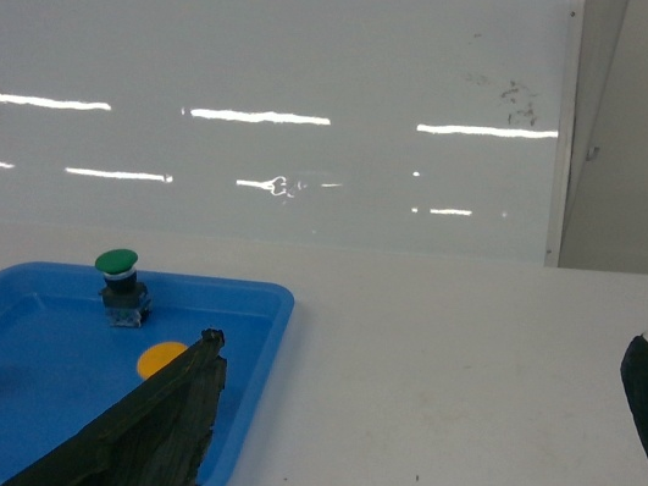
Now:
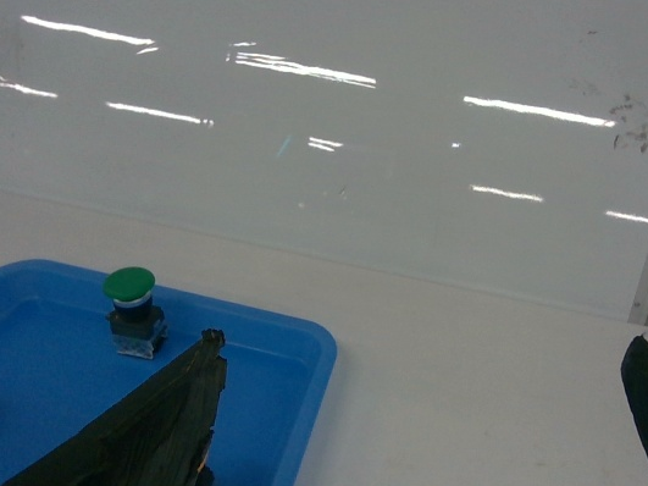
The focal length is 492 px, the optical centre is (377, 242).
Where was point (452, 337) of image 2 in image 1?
[392, 289]
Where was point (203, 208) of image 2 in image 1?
[171, 215]
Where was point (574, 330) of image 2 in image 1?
[495, 275]
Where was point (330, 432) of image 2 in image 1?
[294, 362]
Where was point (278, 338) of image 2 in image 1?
[245, 299]
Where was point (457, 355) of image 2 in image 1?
[397, 301]
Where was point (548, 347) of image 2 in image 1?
[473, 289]
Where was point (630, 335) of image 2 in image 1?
[542, 273]
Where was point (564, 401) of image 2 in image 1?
[486, 323]
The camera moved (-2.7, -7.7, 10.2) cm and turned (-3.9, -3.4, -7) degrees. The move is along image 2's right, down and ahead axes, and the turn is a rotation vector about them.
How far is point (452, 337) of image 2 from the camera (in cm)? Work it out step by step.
Same point in image 1: (392, 289)
Lens distortion: small
With the camera's turn undone = (392, 289) rotated by (3.9, 3.4, 7) degrees = (417, 259)
Disparity in y = 259 - 337 = -78 px
Pixels from centre = 259 - 242 = 17 px
Depth = (focal length * move down - pixels from centre * move ahead) / disparity = (492 * (-7.7) - 17 * 10.2) / (-78) = (-3788.4 - 173.4) / (-78) = -3961.8 / (-78) = 50.8 cm
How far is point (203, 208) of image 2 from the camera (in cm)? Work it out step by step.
Same point in image 1: (171, 215)
Lens distortion: small
With the camera's turn undone = (171, 215) rotated by (3.9, 3.4, 7) degrees = (210, 159)
Disparity in y = 159 - 208 = -49 px
Pixels from centre = 159 - 242 = -83 px
Depth = (focal length * move down - pixels from centre * move ahead) / disparity = (492 * (-7.7) - (-83) * 10.2) / (-49) = (-3788.4 - (-846.6)) / (-49) = -2941.8 / (-49) = 60.0 cm
